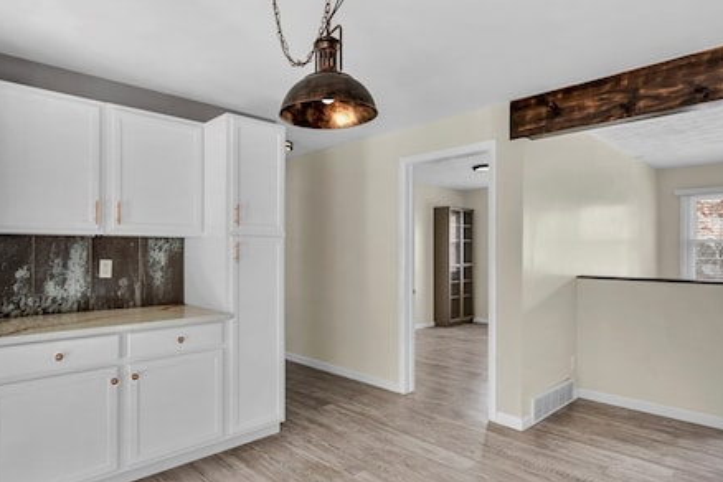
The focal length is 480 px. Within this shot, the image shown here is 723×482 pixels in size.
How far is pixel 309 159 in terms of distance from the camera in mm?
5328

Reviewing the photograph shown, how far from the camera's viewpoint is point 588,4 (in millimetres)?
2324

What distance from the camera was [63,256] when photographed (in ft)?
9.57

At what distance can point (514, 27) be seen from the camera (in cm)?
254

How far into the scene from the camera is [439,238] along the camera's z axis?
8195 millimetres

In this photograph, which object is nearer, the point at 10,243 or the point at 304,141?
the point at 10,243

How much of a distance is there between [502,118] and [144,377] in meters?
3.07

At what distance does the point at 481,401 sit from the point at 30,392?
3.35m

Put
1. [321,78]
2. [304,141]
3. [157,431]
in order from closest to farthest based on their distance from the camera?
[321,78] → [157,431] → [304,141]

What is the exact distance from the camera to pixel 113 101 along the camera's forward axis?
3.19m

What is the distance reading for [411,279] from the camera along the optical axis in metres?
4.45

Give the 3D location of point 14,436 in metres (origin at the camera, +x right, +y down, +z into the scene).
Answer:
(-1.68, 0.94, 2.17)

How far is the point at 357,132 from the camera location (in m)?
4.56

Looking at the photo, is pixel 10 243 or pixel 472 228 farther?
pixel 472 228

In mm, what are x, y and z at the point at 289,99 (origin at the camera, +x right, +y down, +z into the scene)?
(-258, -498, 1690)

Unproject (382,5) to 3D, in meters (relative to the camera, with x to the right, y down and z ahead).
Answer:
(0.09, -1.11, 2.30)

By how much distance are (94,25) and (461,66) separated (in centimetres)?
209

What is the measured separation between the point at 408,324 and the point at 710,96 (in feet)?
9.02

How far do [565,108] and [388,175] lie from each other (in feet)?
5.37

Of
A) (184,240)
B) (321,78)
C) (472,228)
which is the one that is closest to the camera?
(321,78)

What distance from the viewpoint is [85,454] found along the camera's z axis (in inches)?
94.1

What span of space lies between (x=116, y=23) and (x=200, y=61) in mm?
570

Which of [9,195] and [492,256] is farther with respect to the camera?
[492,256]
